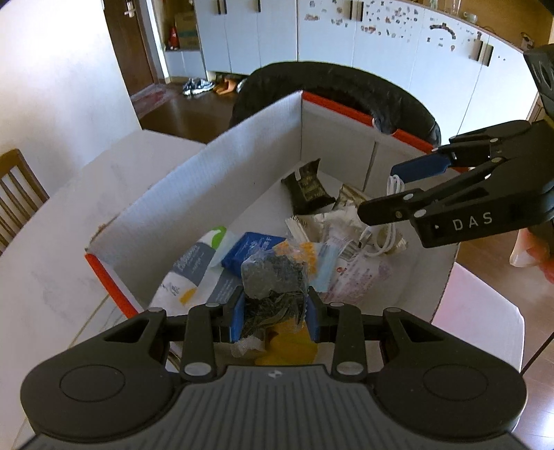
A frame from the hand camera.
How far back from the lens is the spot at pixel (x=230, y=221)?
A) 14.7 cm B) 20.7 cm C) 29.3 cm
C
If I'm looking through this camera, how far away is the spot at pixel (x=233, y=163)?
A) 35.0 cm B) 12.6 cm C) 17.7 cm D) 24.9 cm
D
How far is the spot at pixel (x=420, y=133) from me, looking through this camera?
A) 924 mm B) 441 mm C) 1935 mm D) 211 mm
B
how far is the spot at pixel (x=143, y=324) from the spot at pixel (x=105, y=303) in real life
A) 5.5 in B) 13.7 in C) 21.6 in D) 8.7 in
D
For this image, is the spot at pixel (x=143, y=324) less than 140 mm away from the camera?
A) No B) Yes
B
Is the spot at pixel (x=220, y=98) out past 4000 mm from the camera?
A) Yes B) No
B
